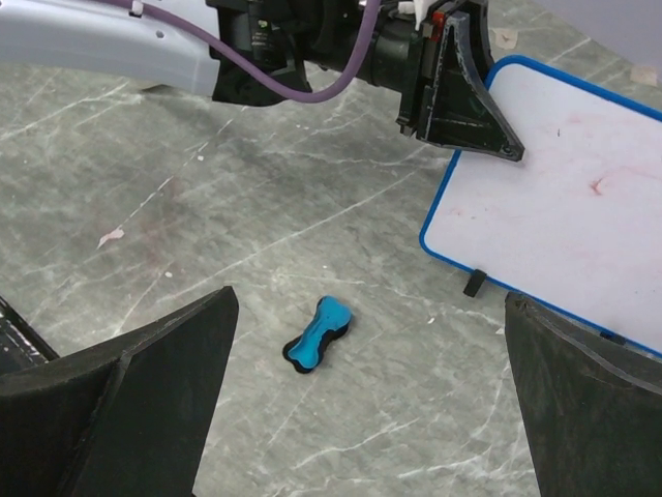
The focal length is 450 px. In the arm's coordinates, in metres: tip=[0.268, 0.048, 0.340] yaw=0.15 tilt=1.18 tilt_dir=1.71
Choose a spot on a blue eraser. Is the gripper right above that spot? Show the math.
Blue eraser: at (327, 328)
Spot straight below the gripper: (379, 361)
Error right in the image ≈ -0.053 m
Error up in the image ≈ 0.030 m
Image right, in the arm's axes = (cos(yaw), sin(yaw)) = (cos(0.15), sin(0.15)) = (0.989, 0.149)
Image up, in the arm's axes = (-sin(yaw), cos(yaw)) = (-0.149, 0.989)
Move = error right · image right + error up · image up = -0.053 · (0.989, 0.149) + 0.030 · (-0.149, 0.989) = (-0.057, 0.022) m
Target = tip + move = (0.268, 0.048) + (-0.057, 0.022) = (0.211, 0.070) m
Length of the move = √((-0.057)² + 0.022²) = 0.061 m
Lined up (within 0.02 m)? 0.061 ≥ 0.02, so no
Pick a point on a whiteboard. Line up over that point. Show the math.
Whiteboard: at (643, 225)
Spot straight below the gripper: (379, 361)
Error right in the image ≈ 0.226 m
Error up in the image ≈ 0.103 m
Image right, in the arm's axes = (cos(yaw), sin(yaw)) = (cos(0.15), sin(0.15)) = (0.989, 0.149)
Image up, in the arm's axes = (-sin(yaw), cos(yaw)) = (-0.149, 0.989)
Move = error right · image right + error up · image up = 0.226 · (0.989, 0.149) + 0.103 · (-0.149, 0.989) = (0.208, 0.136) m
Target = tip + move = (0.268, 0.048) + (0.208, 0.136) = (0.476, 0.184) m
Length of the move = √(0.208² + 0.136²) = 0.249 m
Lined up before moving (within 0.02 m)? 0.249 ≥ 0.02, so no
